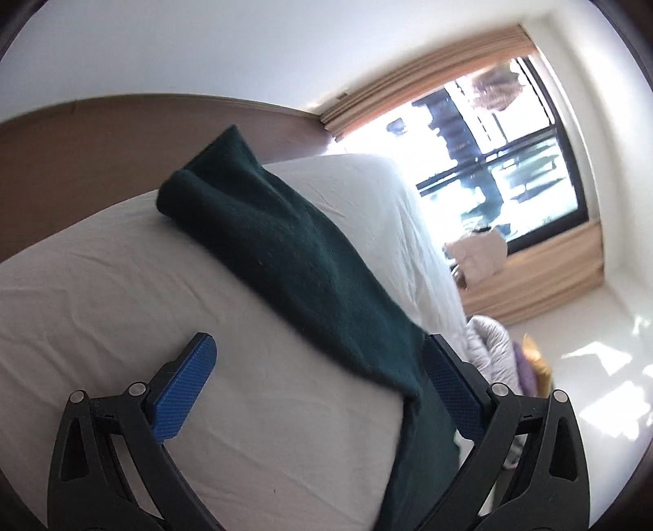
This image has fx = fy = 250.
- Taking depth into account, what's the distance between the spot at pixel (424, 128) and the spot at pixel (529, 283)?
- approx. 237 centimetres
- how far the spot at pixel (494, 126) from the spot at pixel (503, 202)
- approx. 100 centimetres
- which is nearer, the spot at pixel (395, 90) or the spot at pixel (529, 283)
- the spot at pixel (395, 90)
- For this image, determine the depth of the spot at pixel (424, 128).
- approx. 263 centimetres
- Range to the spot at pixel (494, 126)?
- approx. 222 centimetres
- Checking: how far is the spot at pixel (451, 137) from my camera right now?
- approx. 252 centimetres
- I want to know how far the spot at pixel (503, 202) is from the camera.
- approx. 260 centimetres
